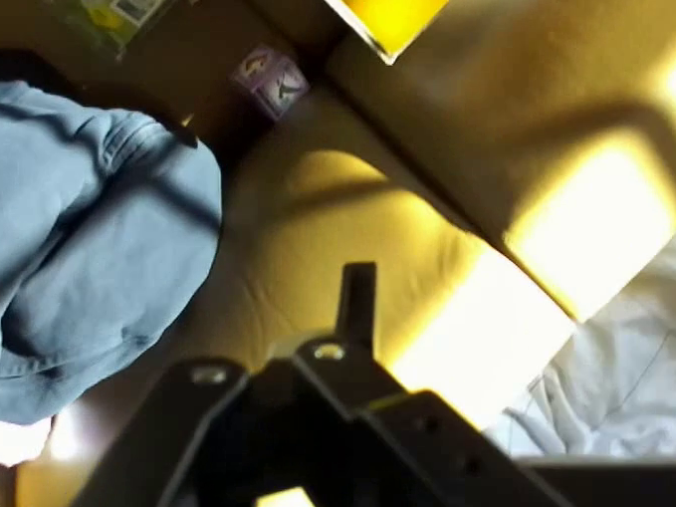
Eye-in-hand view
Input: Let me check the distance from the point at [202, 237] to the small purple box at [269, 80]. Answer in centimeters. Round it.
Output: 23
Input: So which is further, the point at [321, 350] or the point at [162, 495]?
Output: point at [321, 350]
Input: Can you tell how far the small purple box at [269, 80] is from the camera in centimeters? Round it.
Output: 91
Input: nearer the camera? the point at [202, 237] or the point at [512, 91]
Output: point at [512, 91]
